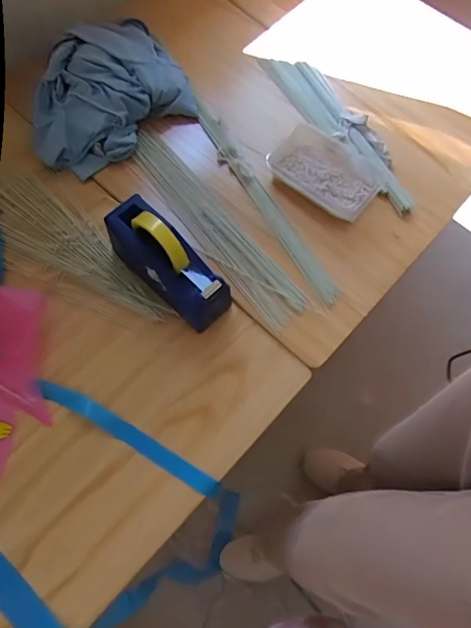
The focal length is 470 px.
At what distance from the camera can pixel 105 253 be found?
742mm

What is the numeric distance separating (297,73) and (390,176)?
27.8cm

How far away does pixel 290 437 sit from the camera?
1.16 metres

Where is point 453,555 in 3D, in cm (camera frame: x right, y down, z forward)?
(21.4, 23.7, 46.3)

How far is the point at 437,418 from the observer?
60.1 cm

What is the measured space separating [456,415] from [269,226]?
399mm

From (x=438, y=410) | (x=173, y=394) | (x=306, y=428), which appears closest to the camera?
(x=438, y=410)

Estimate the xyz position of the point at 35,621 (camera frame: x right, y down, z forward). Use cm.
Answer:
(-24.1, 37.1, 56.9)

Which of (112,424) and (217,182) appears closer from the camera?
(112,424)

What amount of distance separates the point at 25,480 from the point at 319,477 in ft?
2.26

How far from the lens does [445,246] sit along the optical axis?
134.2 cm

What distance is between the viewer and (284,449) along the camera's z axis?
1.15 m

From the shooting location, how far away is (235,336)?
71.3 cm

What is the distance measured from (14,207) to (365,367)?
0.87 meters

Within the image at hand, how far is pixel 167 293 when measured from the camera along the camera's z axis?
0.69 metres

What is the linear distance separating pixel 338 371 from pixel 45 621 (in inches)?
32.30

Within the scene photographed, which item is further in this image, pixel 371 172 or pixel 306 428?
pixel 306 428

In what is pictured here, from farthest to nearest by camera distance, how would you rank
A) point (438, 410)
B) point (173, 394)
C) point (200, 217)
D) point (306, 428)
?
point (306, 428), point (200, 217), point (173, 394), point (438, 410)

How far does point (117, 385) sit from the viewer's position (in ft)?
2.22

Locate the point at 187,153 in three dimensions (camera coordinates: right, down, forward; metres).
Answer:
(-0.085, -0.283, 0.830)

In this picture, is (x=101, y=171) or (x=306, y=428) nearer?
(x=101, y=171)

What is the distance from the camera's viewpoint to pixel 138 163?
0.81m

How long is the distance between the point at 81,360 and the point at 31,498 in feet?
0.62
